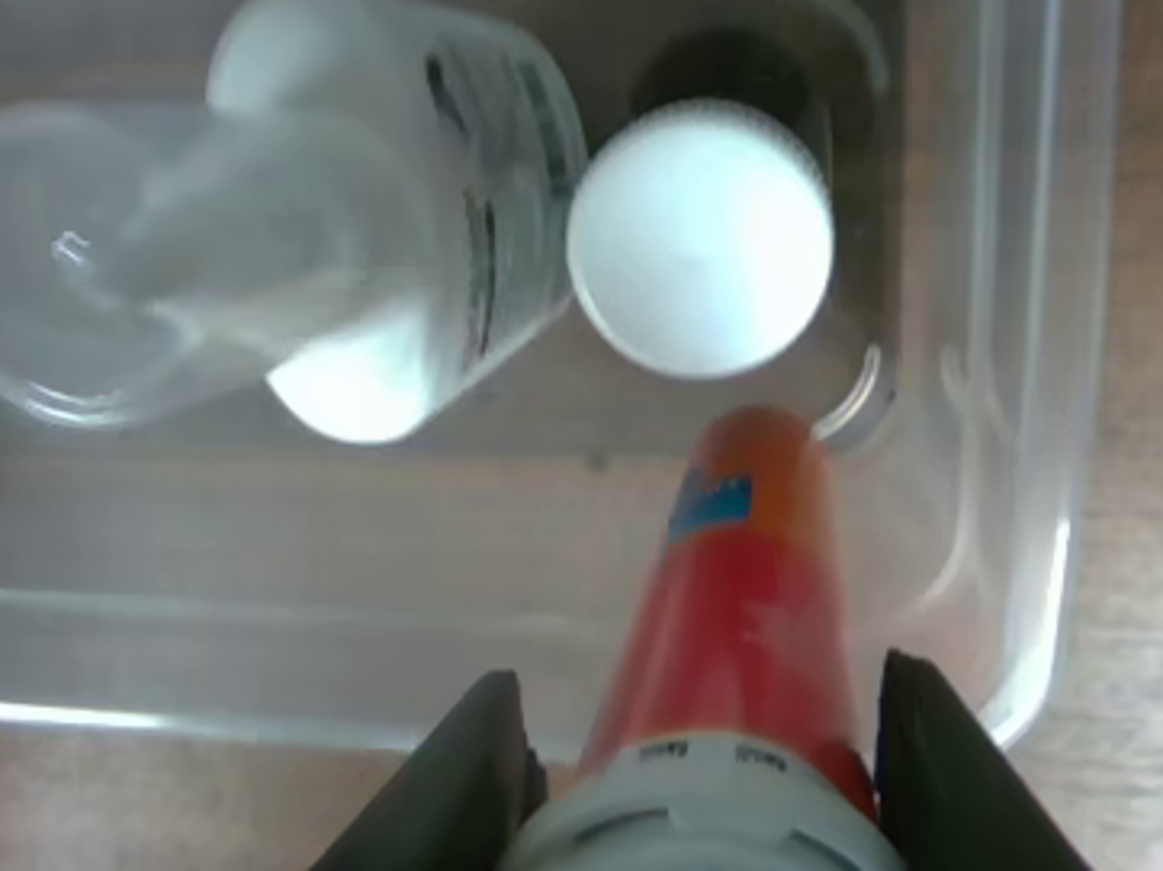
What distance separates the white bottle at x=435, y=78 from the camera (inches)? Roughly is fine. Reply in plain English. From the lens, the white bottle at x=435, y=78 is about 6 in away.
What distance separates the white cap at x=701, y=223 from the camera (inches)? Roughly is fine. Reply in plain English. From the lens, the white cap at x=701, y=223 is about 5 in away.
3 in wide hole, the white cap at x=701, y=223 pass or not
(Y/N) Y
